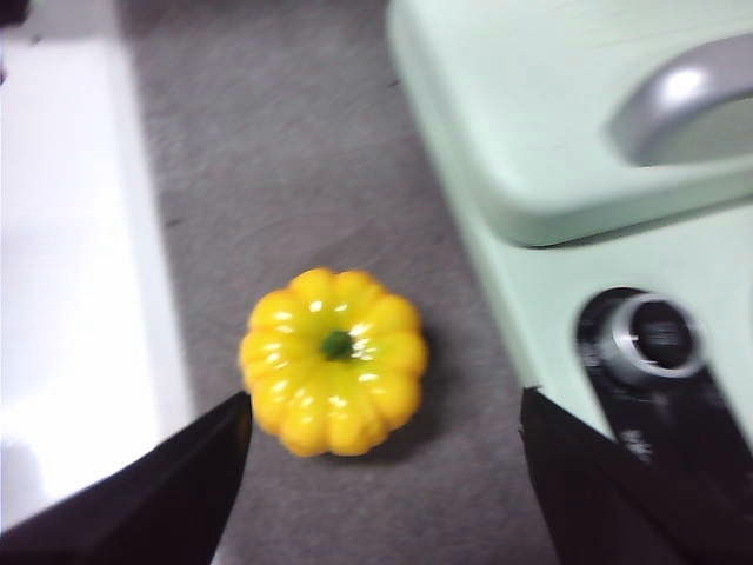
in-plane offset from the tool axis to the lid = Right 8.6 cm, up 5.7 cm
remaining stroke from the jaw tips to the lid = 12.1 cm
